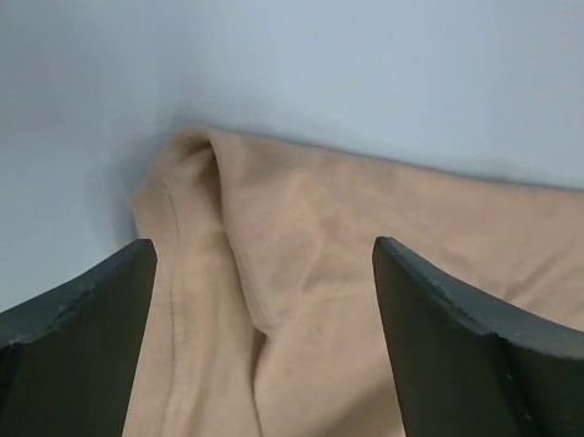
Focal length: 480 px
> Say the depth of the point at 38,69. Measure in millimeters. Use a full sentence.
The point at 38,69 lies at roughly 173 mm from the camera.
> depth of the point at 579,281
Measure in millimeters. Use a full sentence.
The camera is separated from the point at 579,281 by 339 mm.
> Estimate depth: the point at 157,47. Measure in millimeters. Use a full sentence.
The distance between the lens and the point at 157,47 is 190 mm.
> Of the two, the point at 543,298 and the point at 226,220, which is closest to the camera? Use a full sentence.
In the depth comparison of the point at 543,298 and the point at 226,220, the closer one is the point at 226,220.
